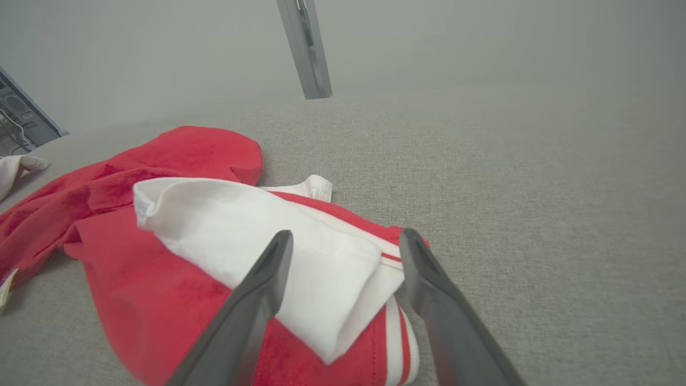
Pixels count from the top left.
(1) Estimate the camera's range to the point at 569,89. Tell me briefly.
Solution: From the lens, the point at 569,89 is about 280 millimetres away.
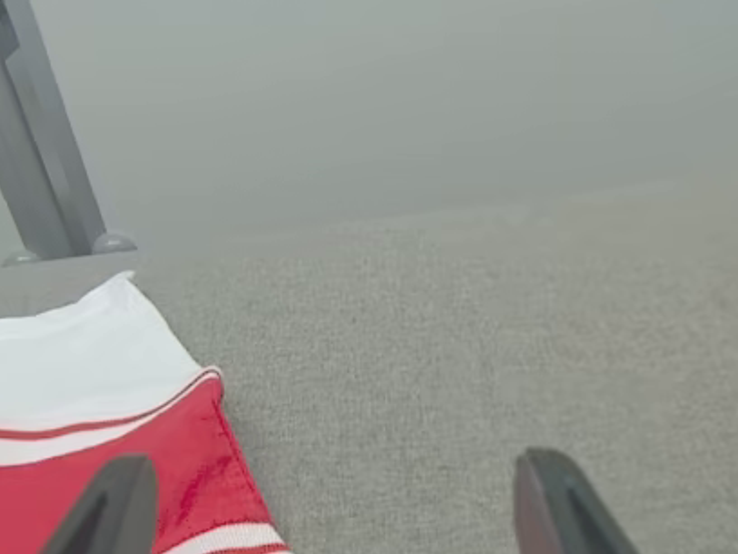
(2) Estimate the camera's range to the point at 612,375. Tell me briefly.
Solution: From the lens, the point at 612,375 is about 301 millimetres away.
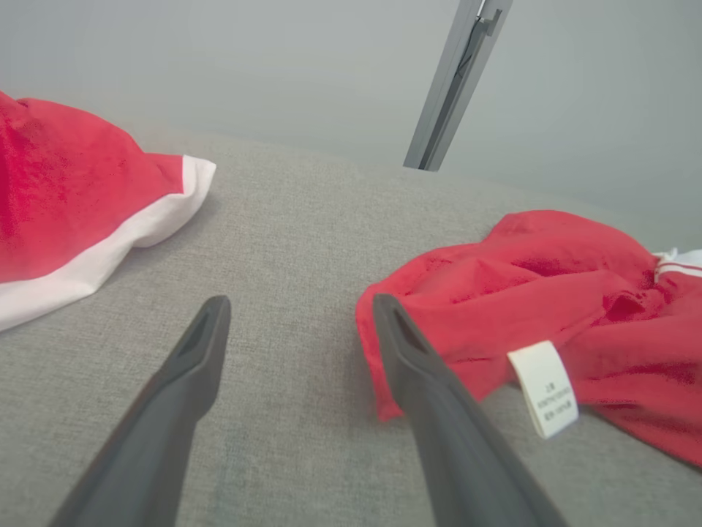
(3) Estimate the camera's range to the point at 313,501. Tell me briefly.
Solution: From the lens, the point at 313,501 is about 134 millimetres away.
